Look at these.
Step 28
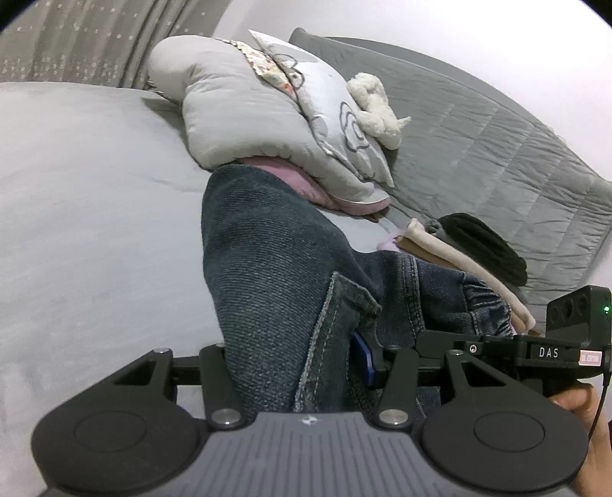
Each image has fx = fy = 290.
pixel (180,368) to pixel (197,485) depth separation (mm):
48
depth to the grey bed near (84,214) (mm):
292
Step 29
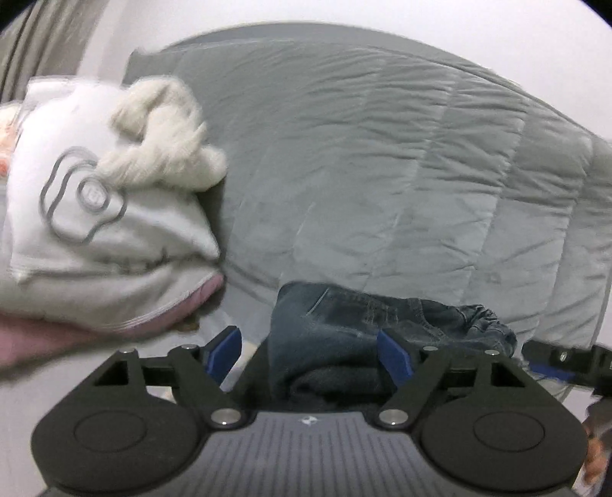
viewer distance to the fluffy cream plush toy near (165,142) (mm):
399
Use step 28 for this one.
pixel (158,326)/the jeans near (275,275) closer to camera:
jeans near (275,275)
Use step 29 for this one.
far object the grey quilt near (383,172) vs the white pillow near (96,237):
grey quilt
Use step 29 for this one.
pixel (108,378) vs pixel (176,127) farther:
pixel (176,127)
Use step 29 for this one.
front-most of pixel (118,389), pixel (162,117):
pixel (118,389)
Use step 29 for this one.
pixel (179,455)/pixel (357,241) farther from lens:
pixel (357,241)
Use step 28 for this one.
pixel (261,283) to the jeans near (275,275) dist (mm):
6
